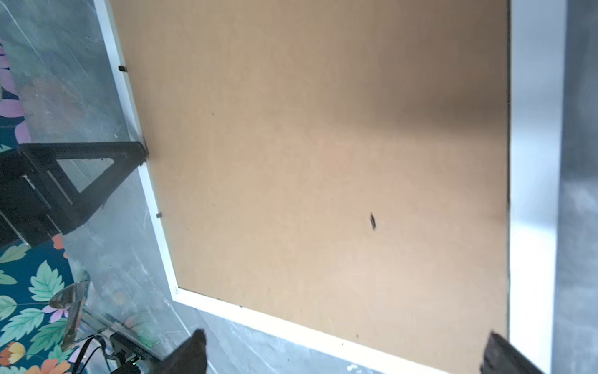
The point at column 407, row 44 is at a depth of 6 inches.
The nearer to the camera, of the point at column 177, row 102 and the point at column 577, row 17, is the point at column 577, row 17.
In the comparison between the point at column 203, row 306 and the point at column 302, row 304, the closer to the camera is the point at column 302, row 304.
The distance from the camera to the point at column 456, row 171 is 6 inches.
